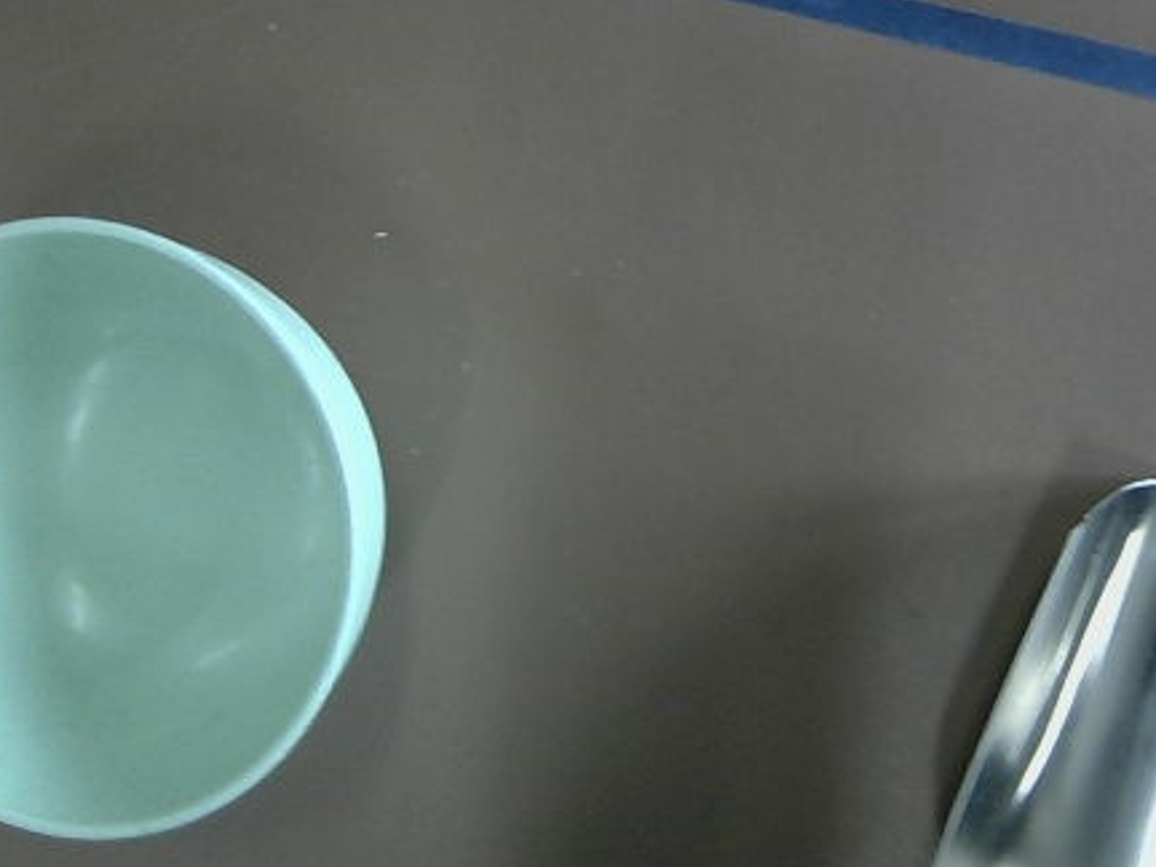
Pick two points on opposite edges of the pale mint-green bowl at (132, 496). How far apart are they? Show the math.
True span ≈ 13.5 cm
Edge pixels: (132, 228), (132, 836)
Span in pixels = 836 - 228 = 608 px
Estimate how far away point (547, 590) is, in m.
0.31
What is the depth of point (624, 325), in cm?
30.6
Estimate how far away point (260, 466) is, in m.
0.31
